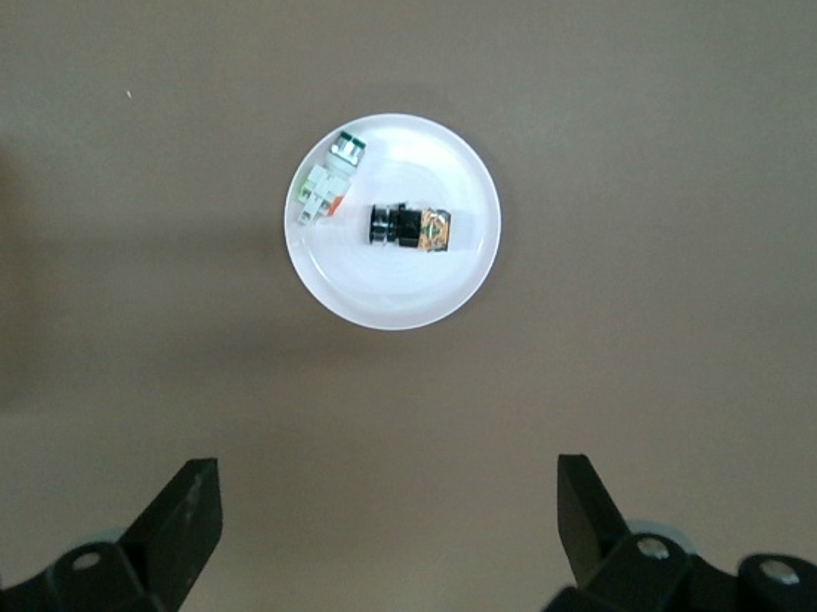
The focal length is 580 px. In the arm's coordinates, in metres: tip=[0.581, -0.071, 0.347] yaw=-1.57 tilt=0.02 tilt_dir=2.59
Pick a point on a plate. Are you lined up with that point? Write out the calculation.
Plate: at (387, 286)
Going straight down, the gripper lands at: (413, 274)
Gap right in the image ≈ -0.024 m
Gap up in the image ≈ -0.010 m
Image right, in the arm's axes = (cos(yaw), sin(yaw)) = (cos(-1.57), sin(-1.57)) = (0.001, -1.000)
Image up, in the arm's axes = (-sin(yaw), cos(yaw)) = (1.000, 0.001)
Move = gap right × image right + gap up × image up = -0.024 × (0.001, -1.000) + (-0.010) × (1.000, 0.001) = (-0.010, 0.024) m
Goal = tip + move = (0.581, -0.071) + (-0.010, 0.024) = (0.571, -0.047) m
Distance to move = √((-0.010)² + 0.024²) = 0.026 m
Lined up (within 0.02 m)? 0.026 ≥ 0.02, so no
